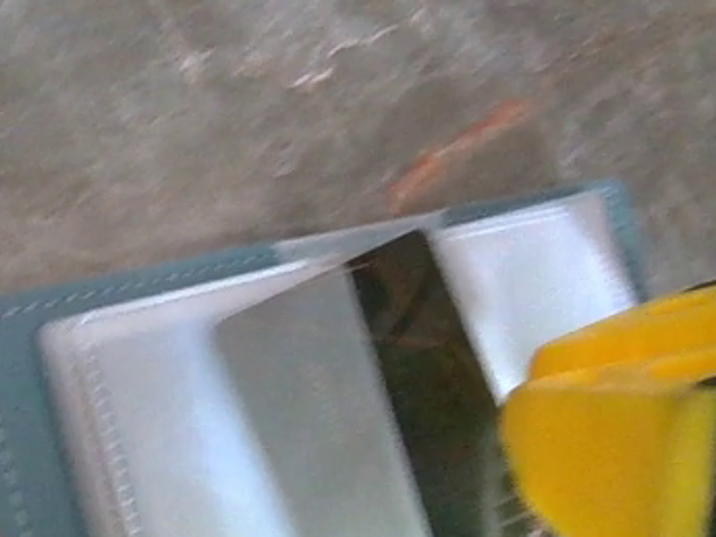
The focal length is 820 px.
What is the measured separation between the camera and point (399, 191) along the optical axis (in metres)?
0.17

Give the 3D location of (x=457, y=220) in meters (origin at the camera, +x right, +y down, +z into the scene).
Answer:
(0.021, -0.010, 0.181)

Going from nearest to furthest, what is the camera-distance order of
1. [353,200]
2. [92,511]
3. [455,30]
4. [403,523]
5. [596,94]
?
1. [92,511]
2. [403,523]
3. [353,200]
4. [455,30]
5. [596,94]

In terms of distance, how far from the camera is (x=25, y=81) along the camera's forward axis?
0.13 meters

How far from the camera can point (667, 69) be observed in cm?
25.0

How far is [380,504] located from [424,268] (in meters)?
0.04

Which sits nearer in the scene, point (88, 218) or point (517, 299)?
point (88, 218)

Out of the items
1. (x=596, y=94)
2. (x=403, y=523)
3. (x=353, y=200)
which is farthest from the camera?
(x=596, y=94)

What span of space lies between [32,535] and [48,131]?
0.209 feet

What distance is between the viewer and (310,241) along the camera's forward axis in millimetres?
156

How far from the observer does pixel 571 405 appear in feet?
0.40

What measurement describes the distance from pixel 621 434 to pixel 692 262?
0.14m

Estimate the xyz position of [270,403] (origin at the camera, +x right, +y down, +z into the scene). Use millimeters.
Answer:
(-15, 23, 138)

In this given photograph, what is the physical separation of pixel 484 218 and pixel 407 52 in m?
0.04

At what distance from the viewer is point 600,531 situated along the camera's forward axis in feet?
0.38

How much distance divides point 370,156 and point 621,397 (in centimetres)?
7.8

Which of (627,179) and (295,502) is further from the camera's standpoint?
(627,179)

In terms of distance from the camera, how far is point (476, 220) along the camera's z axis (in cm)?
18.0

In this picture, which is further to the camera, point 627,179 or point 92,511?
point 627,179

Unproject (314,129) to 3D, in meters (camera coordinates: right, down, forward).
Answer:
(-0.009, -0.027, 0.163)

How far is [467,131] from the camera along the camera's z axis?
0.627 ft

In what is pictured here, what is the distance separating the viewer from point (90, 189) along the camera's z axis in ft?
0.43
